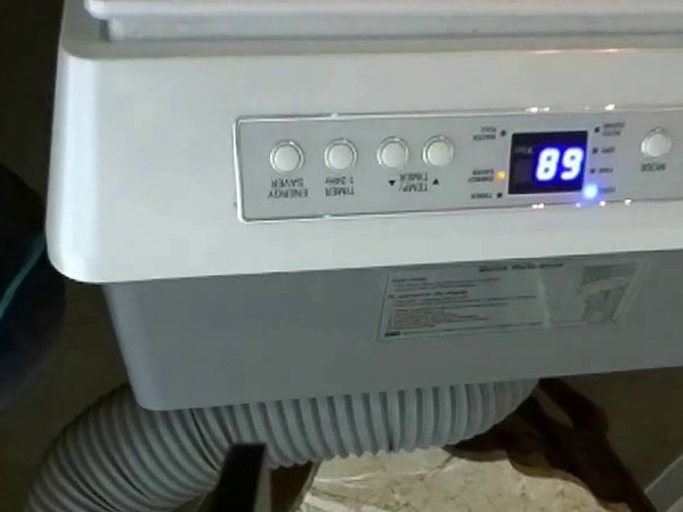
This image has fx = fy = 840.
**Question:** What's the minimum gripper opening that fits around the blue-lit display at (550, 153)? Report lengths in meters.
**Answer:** That'd be about 0.039 m.

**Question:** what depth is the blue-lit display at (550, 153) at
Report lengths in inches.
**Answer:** That's 16.4 in.

